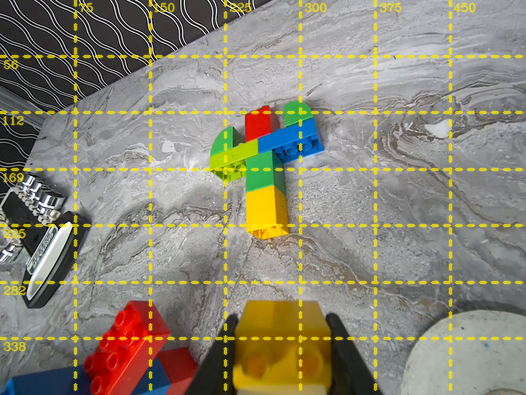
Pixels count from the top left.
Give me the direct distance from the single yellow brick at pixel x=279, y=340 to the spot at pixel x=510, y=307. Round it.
They're about 7 in apart.
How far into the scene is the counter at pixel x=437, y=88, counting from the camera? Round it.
That's 9 in.
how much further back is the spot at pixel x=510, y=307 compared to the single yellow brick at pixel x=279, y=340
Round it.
Looks like 3 in.
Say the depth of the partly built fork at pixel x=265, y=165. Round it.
10 in, roughly.
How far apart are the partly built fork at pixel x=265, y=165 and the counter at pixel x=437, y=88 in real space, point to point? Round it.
It's about 7 in.
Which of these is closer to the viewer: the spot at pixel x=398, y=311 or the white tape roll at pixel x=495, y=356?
The white tape roll at pixel x=495, y=356, by the look of it.
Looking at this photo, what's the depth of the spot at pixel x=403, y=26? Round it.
11 in.
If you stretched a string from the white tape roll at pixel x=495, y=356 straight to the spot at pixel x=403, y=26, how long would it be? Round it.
About 12 in.
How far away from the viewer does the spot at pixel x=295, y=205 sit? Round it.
Depth: 10 in.
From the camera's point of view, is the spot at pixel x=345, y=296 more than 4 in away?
yes
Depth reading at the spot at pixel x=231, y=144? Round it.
It's 11 in away.
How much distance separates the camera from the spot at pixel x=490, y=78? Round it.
Close to 8 in.
